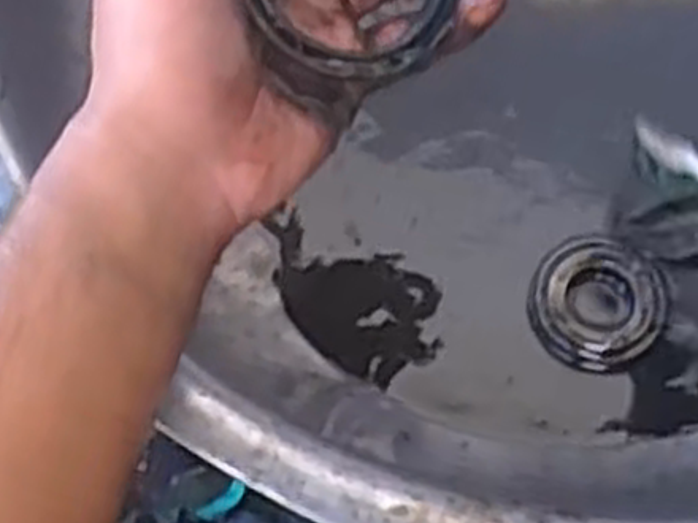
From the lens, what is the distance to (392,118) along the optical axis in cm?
59.2

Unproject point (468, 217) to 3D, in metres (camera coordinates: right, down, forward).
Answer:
(0.055, -0.020, 0.576)

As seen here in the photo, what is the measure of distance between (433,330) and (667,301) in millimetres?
103

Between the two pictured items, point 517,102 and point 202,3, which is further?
point 517,102

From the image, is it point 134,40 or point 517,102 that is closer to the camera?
point 134,40

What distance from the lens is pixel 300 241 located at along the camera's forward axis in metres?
0.563

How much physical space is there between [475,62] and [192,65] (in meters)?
0.282

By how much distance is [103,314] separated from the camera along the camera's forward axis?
0.337m

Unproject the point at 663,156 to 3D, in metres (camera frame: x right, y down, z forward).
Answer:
(0.125, -0.042, 0.500)

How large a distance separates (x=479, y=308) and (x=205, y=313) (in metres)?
0.123

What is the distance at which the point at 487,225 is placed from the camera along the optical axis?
575 millimetres

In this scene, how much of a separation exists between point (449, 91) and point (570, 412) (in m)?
0.165

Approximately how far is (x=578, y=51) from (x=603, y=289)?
0.422 ft

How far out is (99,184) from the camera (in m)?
0.348

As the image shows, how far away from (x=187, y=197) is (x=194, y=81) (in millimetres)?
34

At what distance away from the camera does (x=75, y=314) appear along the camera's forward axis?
331 millimetres

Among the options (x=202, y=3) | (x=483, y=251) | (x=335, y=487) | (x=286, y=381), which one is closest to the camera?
(x=202, y=3)

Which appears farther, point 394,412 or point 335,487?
point 394,412

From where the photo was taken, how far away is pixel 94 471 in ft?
1.077

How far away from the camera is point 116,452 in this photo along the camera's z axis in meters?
0.338

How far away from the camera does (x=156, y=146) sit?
35.3cm

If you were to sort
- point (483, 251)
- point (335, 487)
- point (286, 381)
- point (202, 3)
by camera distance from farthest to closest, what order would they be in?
1. point (483, 251)
2. point (286, 381)
3. point (335, 487)
4. point (202, 3)

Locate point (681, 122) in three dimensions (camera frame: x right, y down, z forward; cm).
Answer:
(15.7, -6.6, 59.4)
